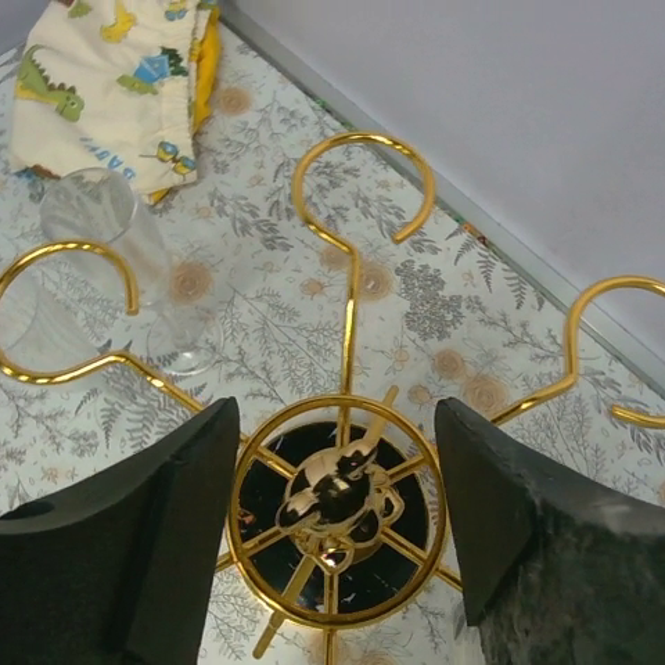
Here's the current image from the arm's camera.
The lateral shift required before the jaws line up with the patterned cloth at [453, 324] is 10.4 centimeters to the right.
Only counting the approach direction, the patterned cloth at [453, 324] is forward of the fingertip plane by 24.8 centimeters.
